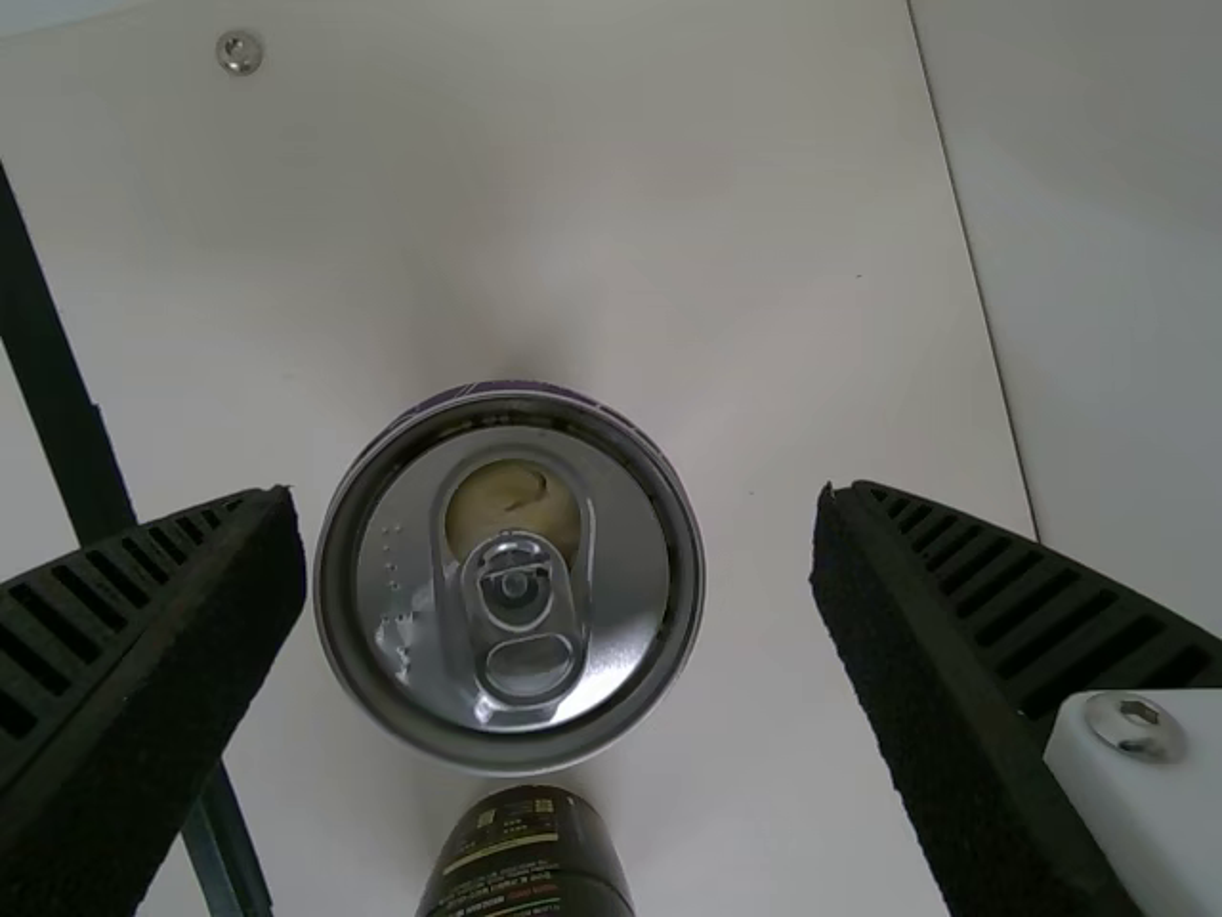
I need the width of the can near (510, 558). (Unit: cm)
5.4
